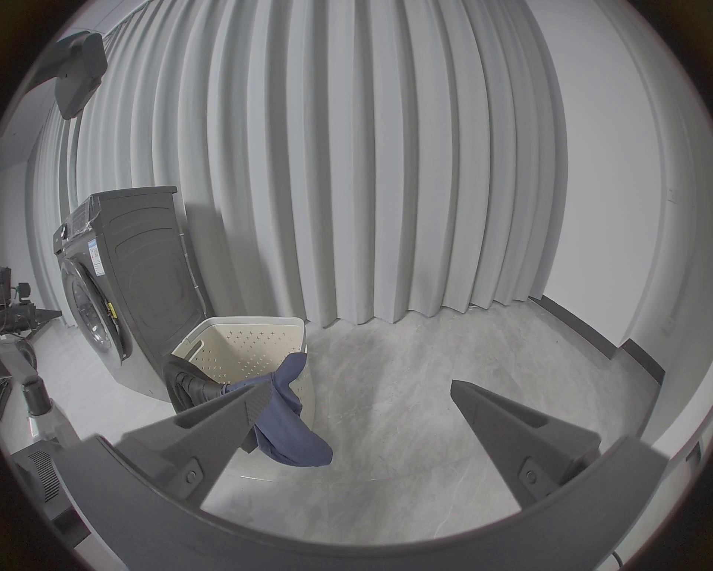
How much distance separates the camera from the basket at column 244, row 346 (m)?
Roughly 0.605 m from the viewpoint.
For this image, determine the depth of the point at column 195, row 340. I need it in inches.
Close to 19.1 in.
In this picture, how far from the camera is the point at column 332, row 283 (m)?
Close to 1.018 m.
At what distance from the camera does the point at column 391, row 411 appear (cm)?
Estimated at 61.6 cm.
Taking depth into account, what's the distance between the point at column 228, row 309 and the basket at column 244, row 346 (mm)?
Roughly 538 mm in a straight line.
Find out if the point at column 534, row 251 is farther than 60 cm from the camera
yes
